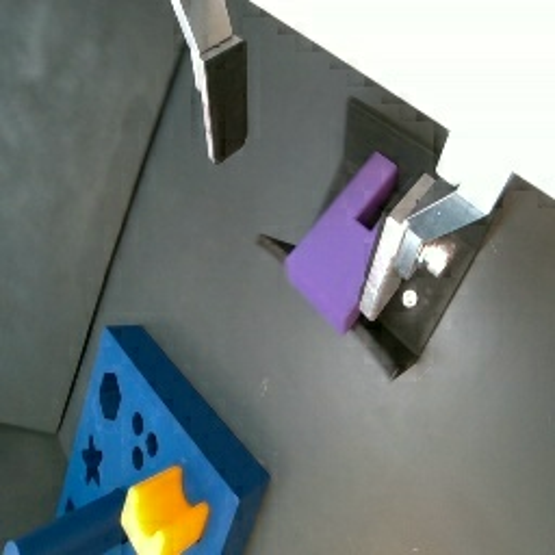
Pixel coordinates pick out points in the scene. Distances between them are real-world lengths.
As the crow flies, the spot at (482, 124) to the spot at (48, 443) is 63.9 centimeters.
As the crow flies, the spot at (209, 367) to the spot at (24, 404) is 34.2 centimeters.
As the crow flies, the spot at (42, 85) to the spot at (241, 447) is 38.8 centimeters.
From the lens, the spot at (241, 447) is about 34.1 centimeters away.
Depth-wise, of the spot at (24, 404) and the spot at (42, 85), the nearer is the spot at (42, 85).
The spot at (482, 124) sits 6.3 centimeters from the camera.
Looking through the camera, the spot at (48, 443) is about 52.4 centimeters away.
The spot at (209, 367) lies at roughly 37.4 centimeters from the camera.
